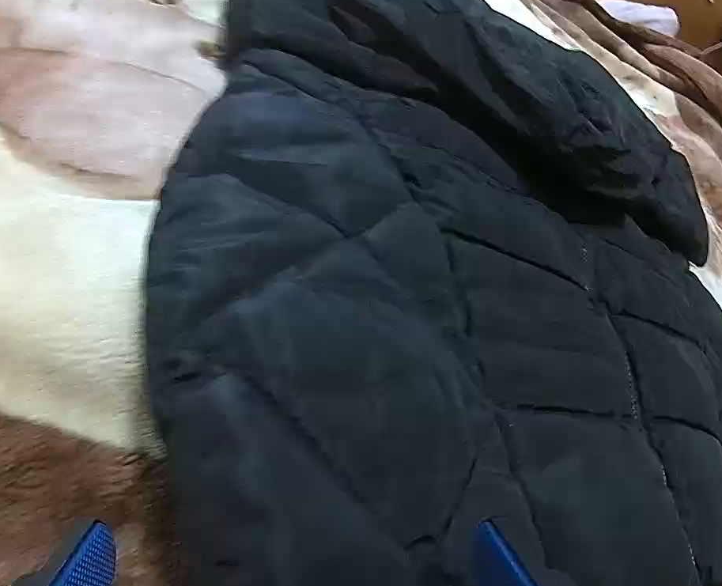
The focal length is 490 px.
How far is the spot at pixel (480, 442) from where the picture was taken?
18.8cm, roughly.

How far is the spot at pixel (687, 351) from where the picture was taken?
31.6cm, roughly.

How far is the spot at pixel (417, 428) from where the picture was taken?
17.2cm, roughly.

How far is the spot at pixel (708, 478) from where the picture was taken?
24.9cm, roughly.

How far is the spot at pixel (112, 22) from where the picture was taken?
29.1cm, roughly.

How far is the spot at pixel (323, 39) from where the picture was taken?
29.2cm, roughly.

